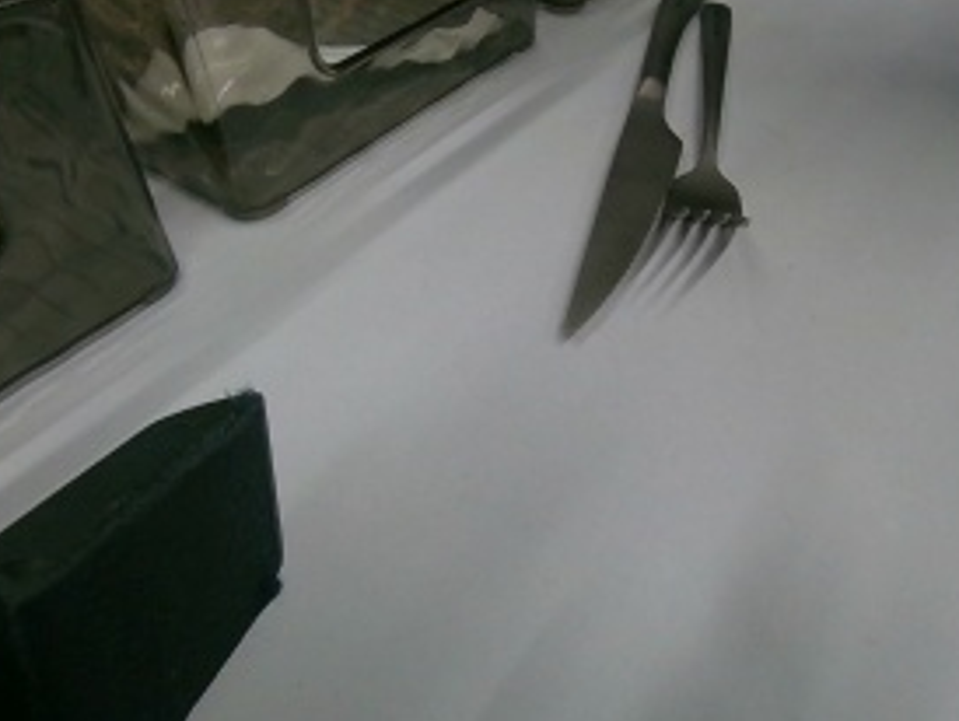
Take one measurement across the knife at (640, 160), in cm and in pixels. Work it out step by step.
Real size ≈ 2.1 cm
Opposite edges: (613, 152), (674, 170)
Size in the image = √((674 − 613)² + (170 − 152)²) = 64 px
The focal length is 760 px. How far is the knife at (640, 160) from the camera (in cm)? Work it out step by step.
Depth = focal length × real size ÷ size in the image = 760 × 2.1 ÷ 64 = 24.9 cm
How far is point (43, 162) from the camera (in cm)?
15.7
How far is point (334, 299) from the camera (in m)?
0.204
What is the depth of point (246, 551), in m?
0.083
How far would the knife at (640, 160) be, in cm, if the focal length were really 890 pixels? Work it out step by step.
Depth = focal length × real size ÷ size in the image = 890 × 2.1 ÷ 64 = 29.2 cm
